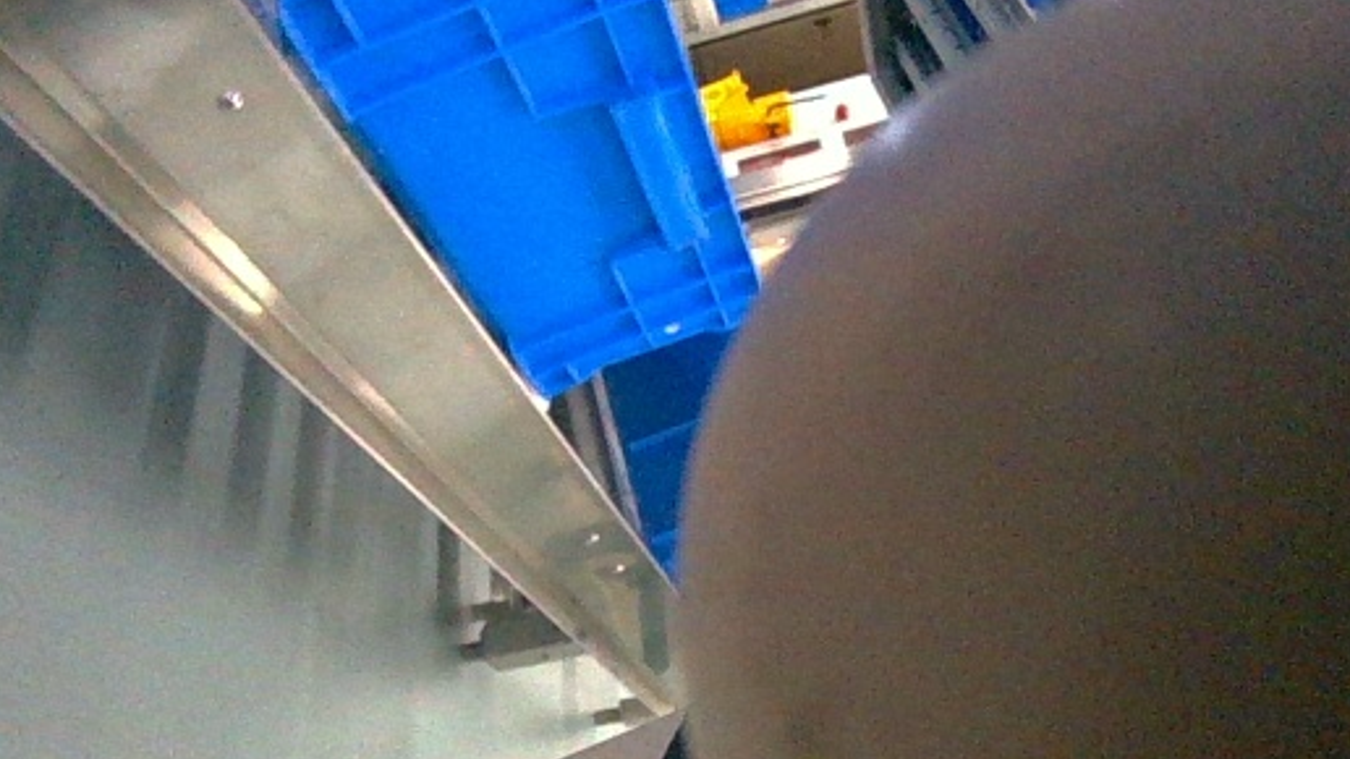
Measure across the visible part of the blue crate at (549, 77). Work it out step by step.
True size ≈ 15.0 cm
Endpoints: (366, 142), (676, 33)
Size in pixels = √((676 - 366)² + (142 - 33)²) = 329 px
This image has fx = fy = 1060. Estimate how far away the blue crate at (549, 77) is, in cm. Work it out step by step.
Depth = focal length · true size / size in pixels = 1060 · 15.0 / 329 = 48.3 cm
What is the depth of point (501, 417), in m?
0.552
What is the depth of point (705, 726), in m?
0.072
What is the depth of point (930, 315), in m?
0.063
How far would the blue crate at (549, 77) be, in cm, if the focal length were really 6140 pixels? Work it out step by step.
Depth = focal length · true size / size in pixels = 6140 · 15.0 / 329 = 279.9 cm
